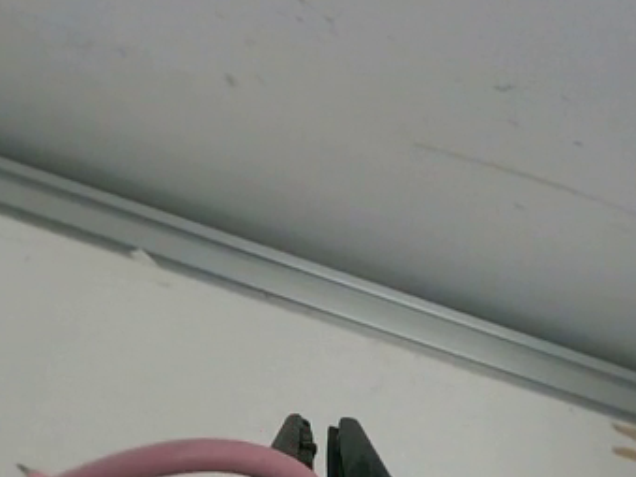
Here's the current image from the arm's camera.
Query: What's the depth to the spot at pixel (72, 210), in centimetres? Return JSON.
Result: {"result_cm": 60.5}
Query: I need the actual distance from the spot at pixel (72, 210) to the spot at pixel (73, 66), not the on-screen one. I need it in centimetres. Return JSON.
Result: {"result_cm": 12.5}
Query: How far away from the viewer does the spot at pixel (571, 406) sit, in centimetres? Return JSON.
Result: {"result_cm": 59.4}
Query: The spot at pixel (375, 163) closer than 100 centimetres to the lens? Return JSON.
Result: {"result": true}
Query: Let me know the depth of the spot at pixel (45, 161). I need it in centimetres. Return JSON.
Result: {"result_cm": 63.2}
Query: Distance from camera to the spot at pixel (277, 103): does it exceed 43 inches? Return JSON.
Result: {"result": false}
